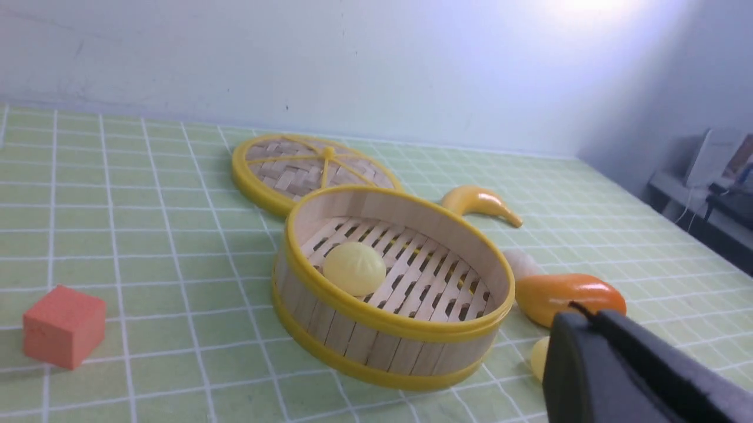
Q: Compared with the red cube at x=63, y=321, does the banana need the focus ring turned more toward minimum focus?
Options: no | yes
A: no
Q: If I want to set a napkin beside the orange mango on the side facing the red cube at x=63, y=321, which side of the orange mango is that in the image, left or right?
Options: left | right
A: left
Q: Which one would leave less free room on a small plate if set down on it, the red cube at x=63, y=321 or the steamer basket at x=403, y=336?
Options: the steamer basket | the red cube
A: the steamer basket
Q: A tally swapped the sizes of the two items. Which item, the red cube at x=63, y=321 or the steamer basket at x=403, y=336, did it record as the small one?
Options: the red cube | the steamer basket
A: the steamer basket
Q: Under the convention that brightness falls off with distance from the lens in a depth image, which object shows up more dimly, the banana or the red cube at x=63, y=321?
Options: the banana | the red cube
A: the banana
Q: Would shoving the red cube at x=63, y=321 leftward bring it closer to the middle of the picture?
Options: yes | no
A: no
